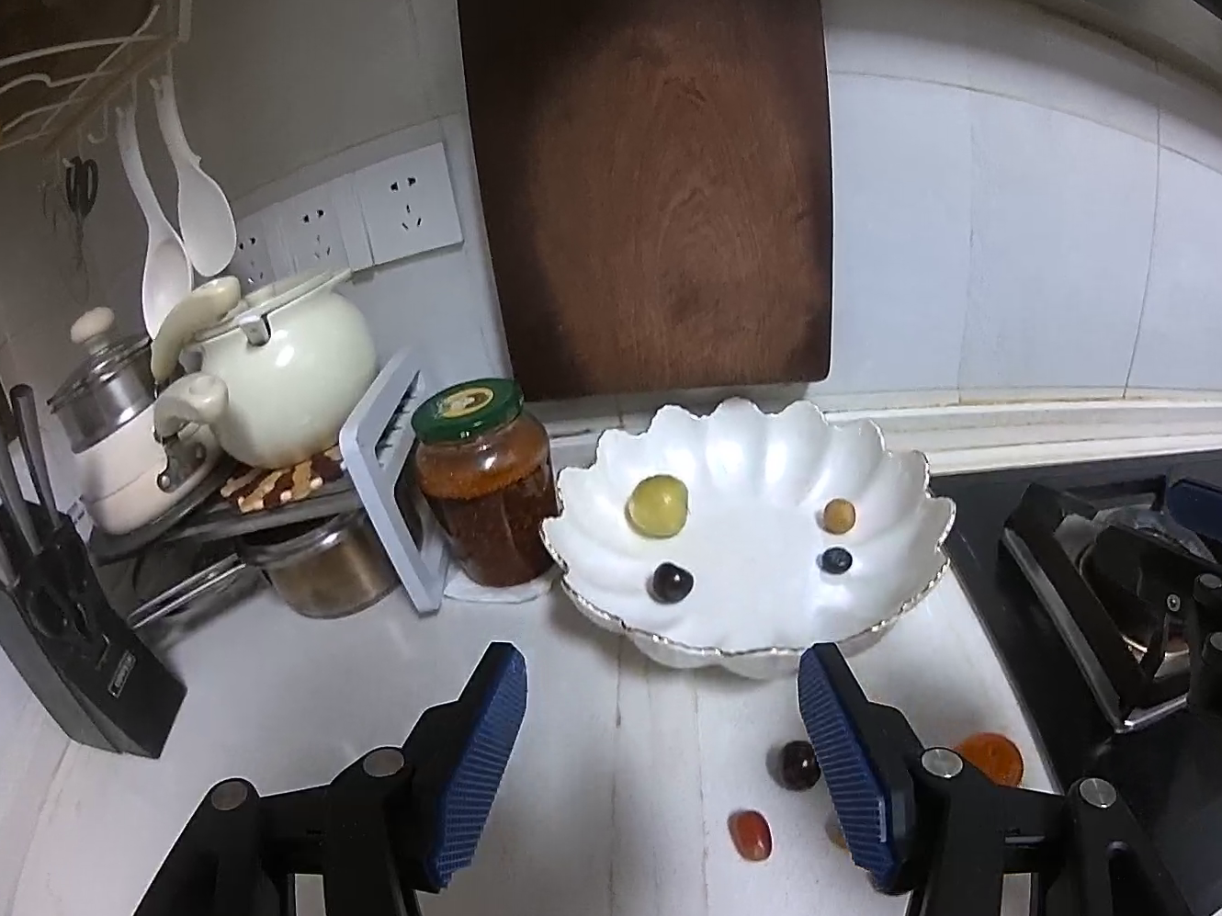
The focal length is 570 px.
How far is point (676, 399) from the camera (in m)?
0.503
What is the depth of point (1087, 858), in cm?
4.7
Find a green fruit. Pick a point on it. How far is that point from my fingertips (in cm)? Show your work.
Where the fingertips would meet: at (659, 655), depth ~ 13.1 cm
Green fruit: at (660, 500), depth ~ 42.6 cm
Ahead = object depth - fingertip depth = 42.6 - 13.1 = 29.5 cm
Right of the fingertips ~ 0.0 cm
Down from the fingertips ~ -4.1 cm
Distance = sqrt(ahead**2 + right**2 + down**2) = sqrt(29.5**2 + 0.0**2 + (-4.1)**2) = 29.8 cm
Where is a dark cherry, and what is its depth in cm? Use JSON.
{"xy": [670, 582], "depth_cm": 38.2}
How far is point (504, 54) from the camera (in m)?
0.299
